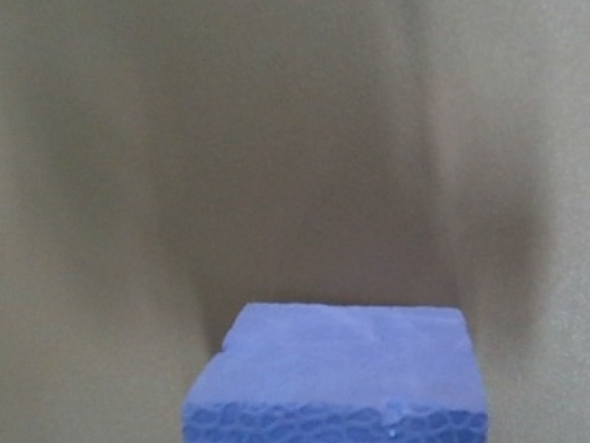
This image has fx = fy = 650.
<question>Identify the one closer to the camera: the point at (x=366, y=388) or the point at (x=14, y=37).
A. the point at (x=366, y=388) B. the point at (x=14, y=37)</question>
<answer>A</answer>
<question>What's farther from the viewpoint: the point at (x=399, y=217) or the point at (x=364, y=438)?
A. the point at (x=364, y=438) B. the point at (x=399, y=217)</question>
<answer>B</answer>
<question>Depth reading at the point at (x=136, y=317)?
A. 0.325m B. 0.196m</question>
<answer>B</answer>
<question>Estimate how far from the lens the point at (x=439, y=215) is.
A. 0.090m B. 0.165m</question>
<answer>B</answer>
